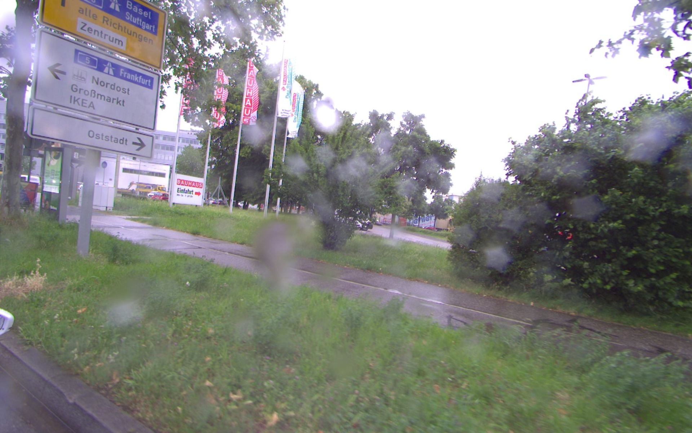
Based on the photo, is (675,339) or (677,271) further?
(677,271)

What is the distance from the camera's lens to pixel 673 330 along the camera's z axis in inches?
270

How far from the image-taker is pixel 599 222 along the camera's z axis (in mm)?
7625

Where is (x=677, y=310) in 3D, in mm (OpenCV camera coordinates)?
(7186, 1764, 7739)

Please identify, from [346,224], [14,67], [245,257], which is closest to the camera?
[14,67]

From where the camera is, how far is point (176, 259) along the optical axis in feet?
25.2

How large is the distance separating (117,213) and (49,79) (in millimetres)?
15773

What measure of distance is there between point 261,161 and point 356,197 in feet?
128

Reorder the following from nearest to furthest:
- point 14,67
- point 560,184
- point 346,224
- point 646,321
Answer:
1. point 14,67
2. point 646,321
3. point 560,184
4. point 346,224

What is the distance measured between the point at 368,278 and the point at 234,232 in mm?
8107

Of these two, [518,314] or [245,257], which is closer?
[518,314]

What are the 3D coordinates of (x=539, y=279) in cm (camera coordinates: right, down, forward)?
(520, 138, 965)

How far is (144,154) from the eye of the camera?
7134 mm

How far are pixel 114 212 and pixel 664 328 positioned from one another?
2277 centimetres

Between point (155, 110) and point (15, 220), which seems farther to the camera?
point (15, 220)

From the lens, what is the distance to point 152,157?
7274mm

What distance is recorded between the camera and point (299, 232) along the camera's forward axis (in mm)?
17846

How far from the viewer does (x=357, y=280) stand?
8584 millimetres

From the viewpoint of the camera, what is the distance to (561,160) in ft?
27.9

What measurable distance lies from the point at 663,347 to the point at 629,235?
2437mm

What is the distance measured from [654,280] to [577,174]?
8.08 feet

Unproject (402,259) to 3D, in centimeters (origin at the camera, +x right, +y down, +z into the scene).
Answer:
(198, 116, 1288)

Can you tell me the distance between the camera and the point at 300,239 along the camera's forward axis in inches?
635
